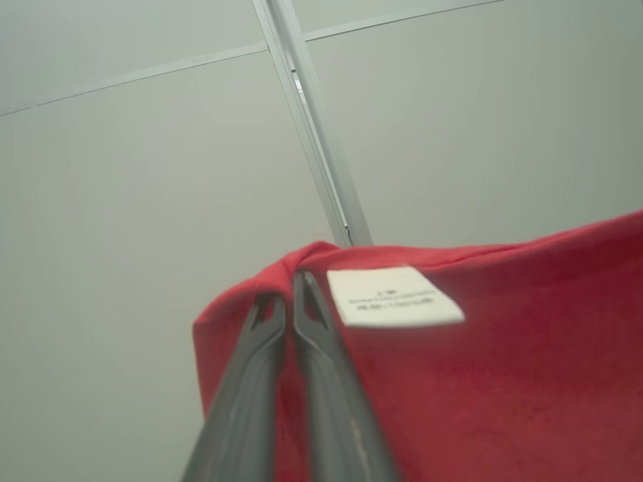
What's the spatial distance between the surface at (87, 400) and the surface at (57, 108)? Reply in plain English. A straight line from the surface at (87, 400) to the surface at (57, 108) would be 19 inches long.
The surface at (542, 156) — depth? Reply in plain English. The distance between the lens and the surface at (542, 156) is 29 inches.
Work out how far the surface at (542, 156) is from the surface at (282, 61). Reply in plain English. The surface at (542, 156) and the surface at (282, 61) sit about 23 inches from each other.
Which one is deeper in the image, the surface at (87, 400) or the surface at (282, 61)? Reply in plain English. When the surface at (282, 61) and the surface at (87, 400) are compared by camera distance, the farther is the surface at (282, 61).
Need depth of the surface at (197, 258) from the camera. Reply in plain English. The depth at the surface at (197, 258) is 21 inches.
How far back from the lens is the surface at (160, 187)? Reply in plain English. The depth at the surface at (160, 187) is 21 inches.
So how far away from us is the surface at (23, 391) in this picture? Reply in plain English. The photo places the surface at (23, 391) at a depth of 18 inches.
